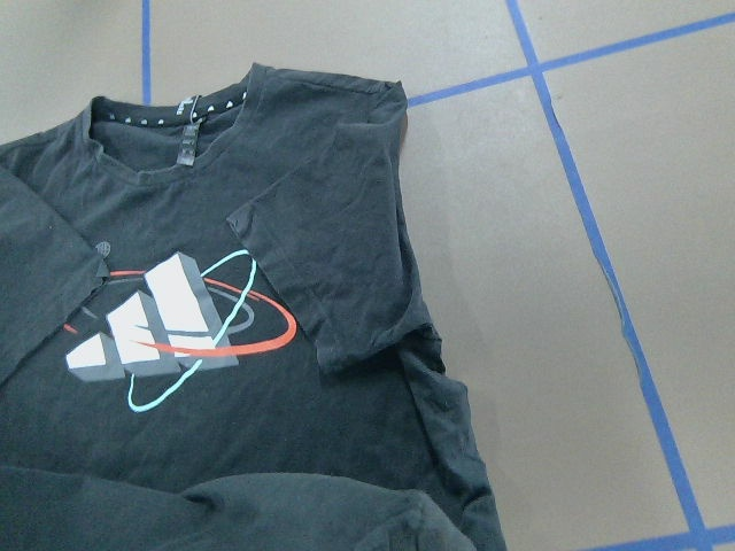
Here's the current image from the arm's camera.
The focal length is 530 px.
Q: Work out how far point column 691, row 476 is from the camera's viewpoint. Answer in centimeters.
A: 35.6 centimeters from the camera.
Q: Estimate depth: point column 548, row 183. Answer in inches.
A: That's 17.8 inches.
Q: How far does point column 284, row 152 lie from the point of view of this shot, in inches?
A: Roughly 20.4 inches.
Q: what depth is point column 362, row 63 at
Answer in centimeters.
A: Approximately 53.9 centimeters.
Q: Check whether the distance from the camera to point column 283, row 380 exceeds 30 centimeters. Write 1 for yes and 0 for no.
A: 1
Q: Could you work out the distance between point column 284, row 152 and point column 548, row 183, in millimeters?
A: I get 248 millimeters.
